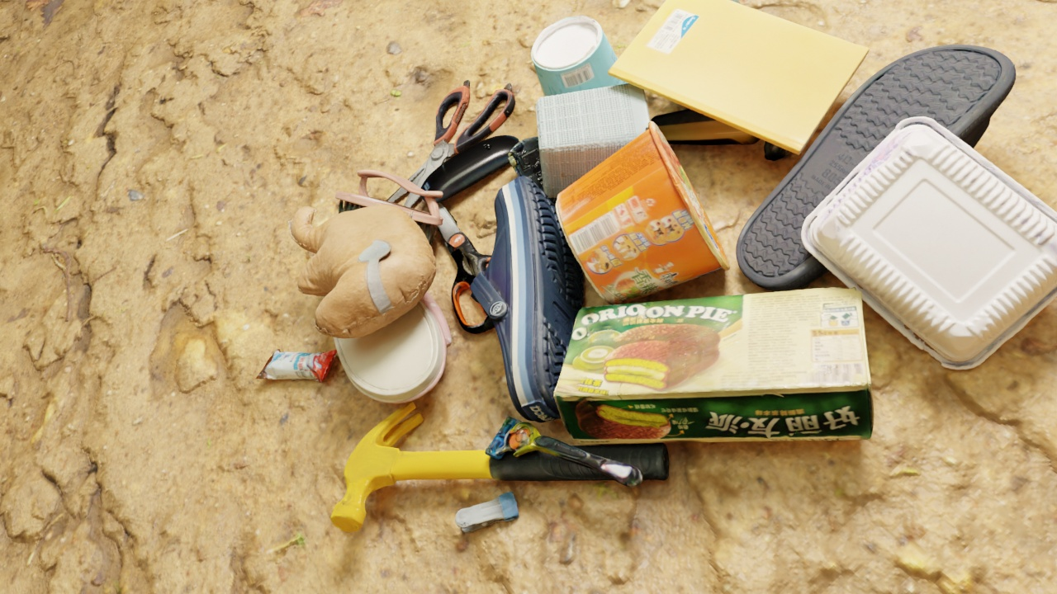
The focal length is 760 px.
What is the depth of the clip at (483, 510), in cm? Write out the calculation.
Edges: (456, 525), (517, 503)
Actual span across the line of sight: about 5.7 cm
Apparent span = sqrt((517 - 456)^2 + (525 - 503)^2) = 65 px
Distance from the camera = focal length * actual span / apparent span = 760 * 5.7 / 65 = 66.6 cm
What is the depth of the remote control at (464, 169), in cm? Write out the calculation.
Edges: (428, 190), (515, 137)
Actual span across the line of sight: about 12.1 cm
Apparent span = sqrt((515 - 428)^2 + (190 - 137)^2) = 102 px
Distance from the camera = focal length * actual span / apparent span = 760 * 12.1 / 102 = 90.2 cm
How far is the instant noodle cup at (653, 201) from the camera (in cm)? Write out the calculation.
Edges: (650, 121), (723, 268)
Actual span across the line of sight: about 15.2 cm
Apparent span = sqrt((723 - 650)^2 + (268 - 121)^2) = 164 px
Distance from the camera = focal length * actual span / apparent span = 760 * 15.2 / 164 = 70.4 cm
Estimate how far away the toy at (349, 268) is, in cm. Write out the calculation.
Edges: (299, 275), (434, 275)
Actual span across the line of sight: about 14.1 cm
Apparent span = 434 - 299 = 135 px
Distance from the camera = focal length * actual span / apparent span = 760 * 14.1 / 135 = 79.4 cm
